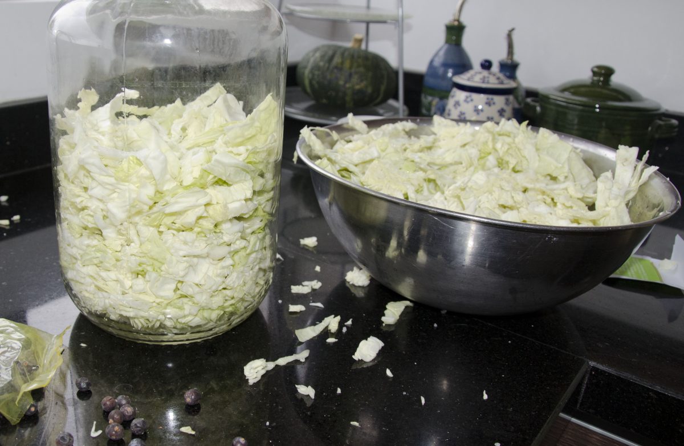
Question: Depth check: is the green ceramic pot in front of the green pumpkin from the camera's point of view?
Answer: yes

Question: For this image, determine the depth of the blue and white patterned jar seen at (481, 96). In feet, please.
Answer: 4.5

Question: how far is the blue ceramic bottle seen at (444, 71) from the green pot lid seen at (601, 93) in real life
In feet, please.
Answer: 0.9

